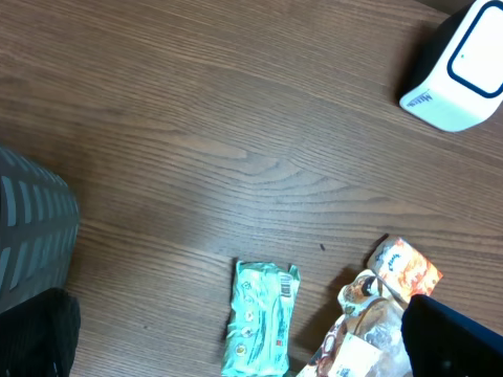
* **the pale green packet near column 264, row 284 forward offset from the jaw tips along the gripper's axis (centimeters):** 22
* **remaining end effector advance to the white barcode scanner near column 481, row 47 (centimeters):** 32
* **lateral move to align with the white barcode scanner near column 481, row 47 (centimeters; positive means left):** -26
